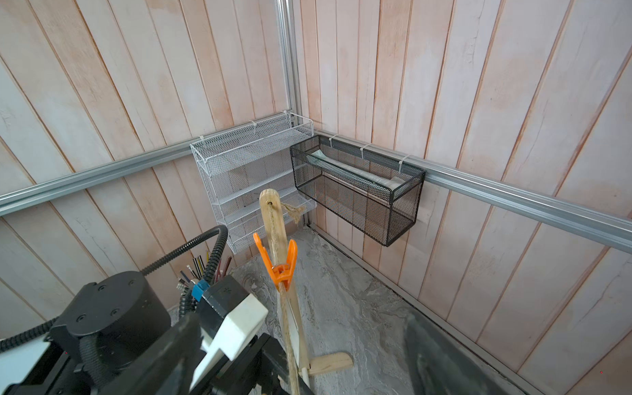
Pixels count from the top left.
the spot at pixel (458, 343) depth value (cm) ... 57
the spot at pixel (544, 345) distance from viewpoint (cm) ... 47
range to the spot at pixel (386, 59) (cm) ... 50
farther object (the spot at pixel (139, 112) | the spot at pixel (556, 250)) ... spot at pixel (139, 112)
sensor-to-spot at pixel (532, 7) distance (cm) ... 33
